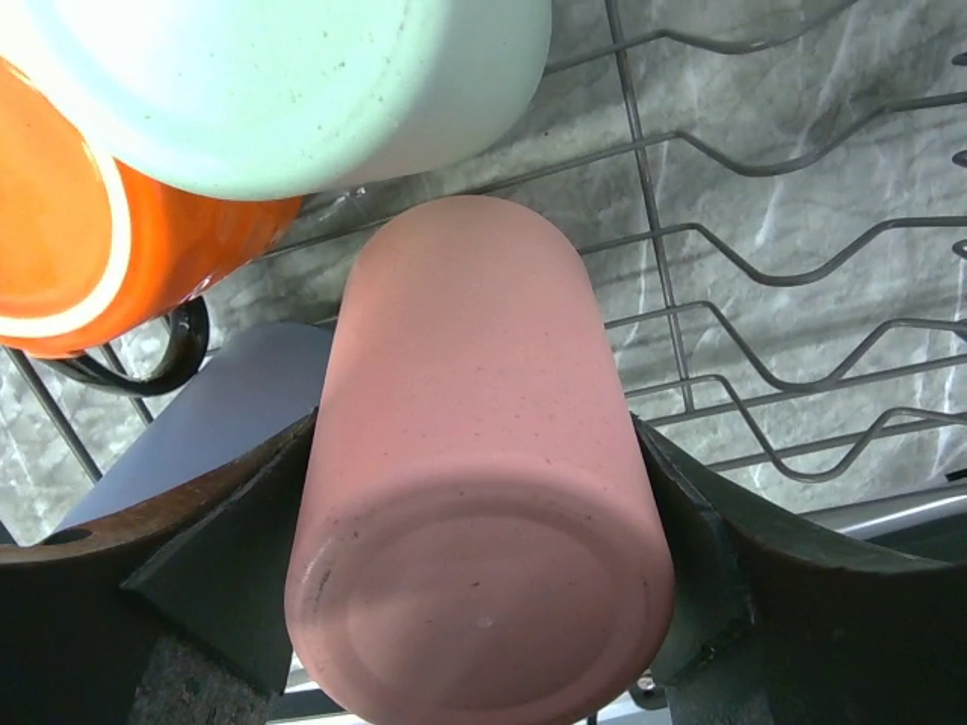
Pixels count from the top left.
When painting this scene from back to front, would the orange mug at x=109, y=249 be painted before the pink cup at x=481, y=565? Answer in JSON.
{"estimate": "yes"}
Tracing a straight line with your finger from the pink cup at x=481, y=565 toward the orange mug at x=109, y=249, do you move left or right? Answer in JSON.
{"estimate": "left"}
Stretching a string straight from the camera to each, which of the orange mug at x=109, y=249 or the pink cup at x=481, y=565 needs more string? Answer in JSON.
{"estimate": "the orange mug"}
